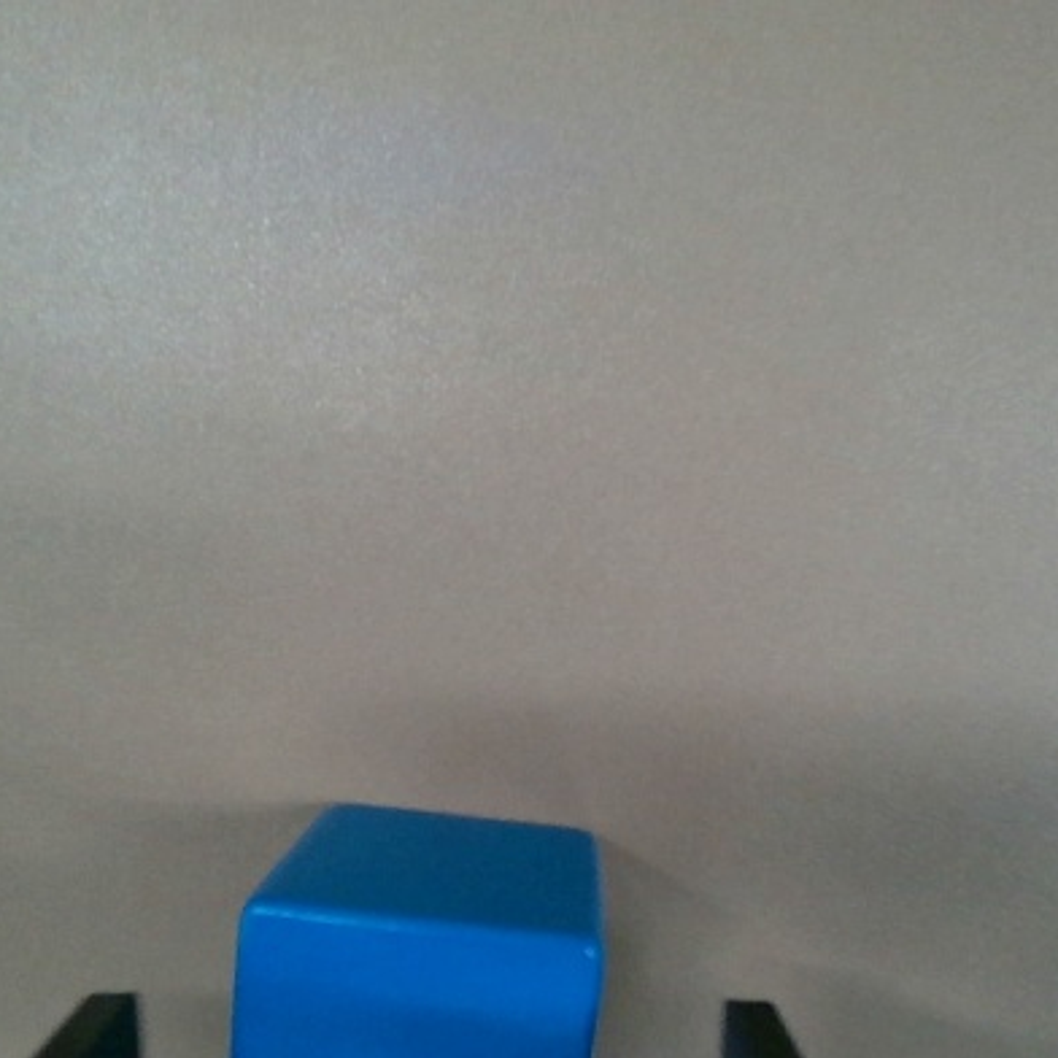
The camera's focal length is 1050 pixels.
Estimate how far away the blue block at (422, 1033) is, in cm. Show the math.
Physical size ≈ 4.7 cm
Edges: (233, 1013), (590, 1052)
Size in the image = √((590 − 233)² + (1052 − 1013)²) = 359 px
Distance from the camera = focal length × physical size ÷ size in the image = 1050 × 4.7 ÷ 359 = 13.7 cm
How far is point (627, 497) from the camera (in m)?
0.176
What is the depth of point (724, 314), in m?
0.171
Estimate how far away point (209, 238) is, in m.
0.174
